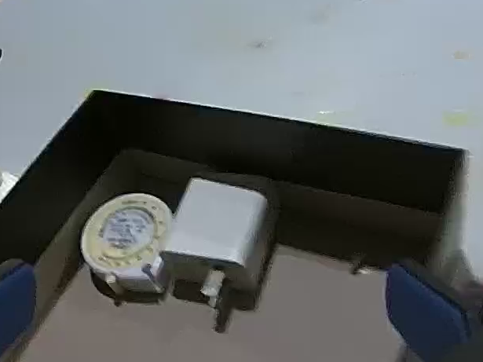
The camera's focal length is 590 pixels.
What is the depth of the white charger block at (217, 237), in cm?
29.2
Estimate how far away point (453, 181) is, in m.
0.21
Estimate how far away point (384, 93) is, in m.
0.35
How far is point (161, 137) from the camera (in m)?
0.31
